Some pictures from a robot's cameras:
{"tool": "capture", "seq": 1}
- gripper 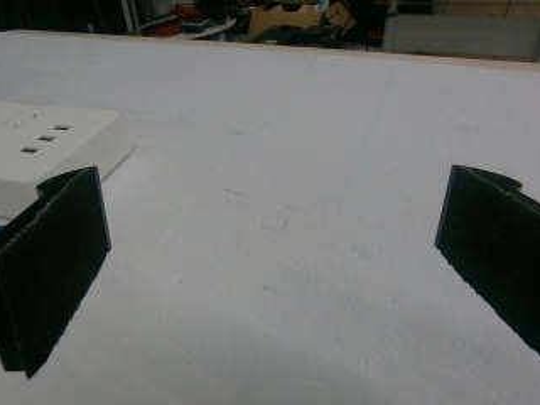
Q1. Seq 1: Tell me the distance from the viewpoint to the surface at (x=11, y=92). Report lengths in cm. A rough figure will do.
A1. 37 centimetres

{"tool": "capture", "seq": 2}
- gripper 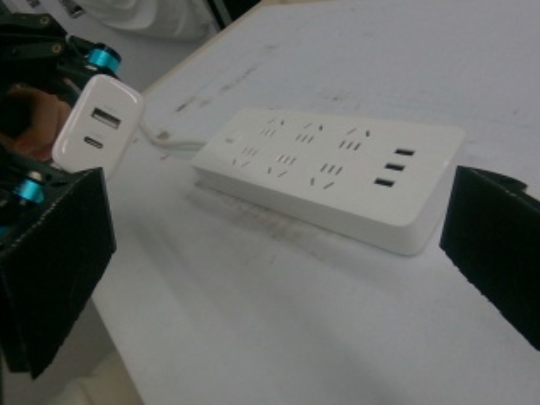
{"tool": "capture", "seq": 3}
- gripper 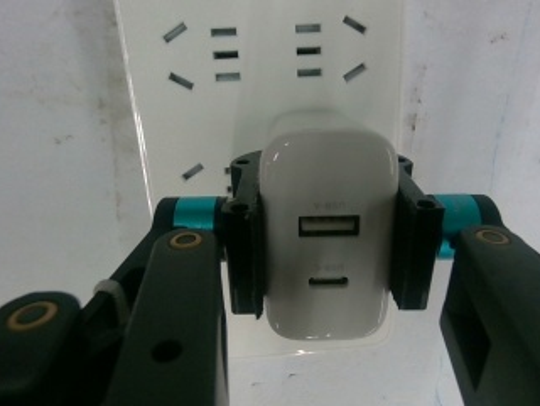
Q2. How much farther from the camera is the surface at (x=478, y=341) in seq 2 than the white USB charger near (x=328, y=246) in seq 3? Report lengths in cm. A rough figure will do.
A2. 11 centimetres

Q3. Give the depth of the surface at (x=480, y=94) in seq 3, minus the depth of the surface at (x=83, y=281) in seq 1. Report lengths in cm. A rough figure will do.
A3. 7 centimetres

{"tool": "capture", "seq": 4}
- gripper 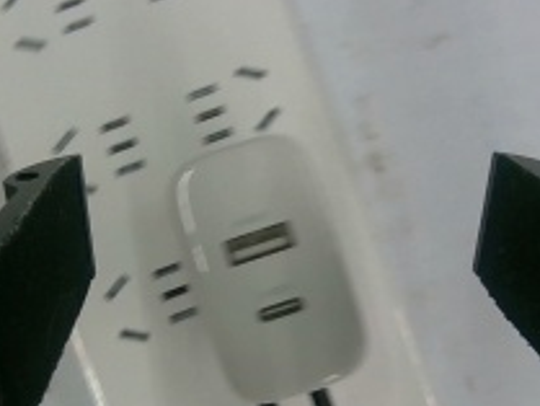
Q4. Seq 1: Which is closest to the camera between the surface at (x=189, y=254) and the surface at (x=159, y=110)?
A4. the surface at (x=189, y=254)

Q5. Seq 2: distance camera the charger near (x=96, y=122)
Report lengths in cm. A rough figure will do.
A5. 16 centimetres

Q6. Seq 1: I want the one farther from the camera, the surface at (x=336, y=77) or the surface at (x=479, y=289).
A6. the surface at (x=336, y=77)

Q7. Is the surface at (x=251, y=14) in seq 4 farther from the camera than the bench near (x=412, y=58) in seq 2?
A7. no

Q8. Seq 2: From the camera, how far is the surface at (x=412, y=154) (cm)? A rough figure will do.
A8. 24 centimetres

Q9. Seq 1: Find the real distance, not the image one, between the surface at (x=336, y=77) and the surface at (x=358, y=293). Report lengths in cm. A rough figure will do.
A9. 26 centimetres

